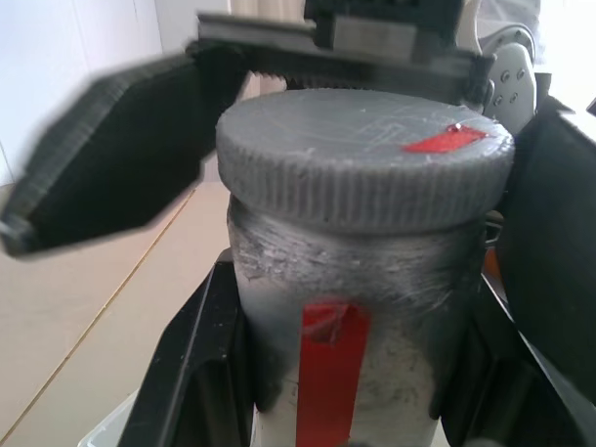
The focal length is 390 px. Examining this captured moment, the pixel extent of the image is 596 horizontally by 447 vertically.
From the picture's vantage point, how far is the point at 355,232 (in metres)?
0.051

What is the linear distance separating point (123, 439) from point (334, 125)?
55mm

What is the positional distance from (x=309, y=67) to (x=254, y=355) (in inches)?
2.47

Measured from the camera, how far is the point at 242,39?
9.0 centimetres

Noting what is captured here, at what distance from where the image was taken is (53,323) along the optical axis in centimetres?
38.9

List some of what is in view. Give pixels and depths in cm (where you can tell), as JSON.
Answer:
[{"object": "lid", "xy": [365, 158]}, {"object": "jar", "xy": [360, 315], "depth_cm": 5.6}]

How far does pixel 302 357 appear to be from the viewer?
59mm

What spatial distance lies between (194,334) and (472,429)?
5.1 centimetres

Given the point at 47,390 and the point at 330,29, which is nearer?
the point at 330,29

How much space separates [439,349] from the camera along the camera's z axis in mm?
63

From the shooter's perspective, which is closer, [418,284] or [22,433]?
[418,284]

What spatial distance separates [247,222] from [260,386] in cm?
3.3

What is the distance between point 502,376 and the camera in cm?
6.1

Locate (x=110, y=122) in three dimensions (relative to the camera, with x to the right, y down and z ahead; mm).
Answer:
(-29, -16, 60)

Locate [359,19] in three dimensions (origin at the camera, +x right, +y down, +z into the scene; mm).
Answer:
(12, -42, 78)

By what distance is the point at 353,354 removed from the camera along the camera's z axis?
0.191 ft

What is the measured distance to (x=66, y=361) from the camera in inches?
13.43

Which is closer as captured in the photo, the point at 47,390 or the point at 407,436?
the point at 407,436
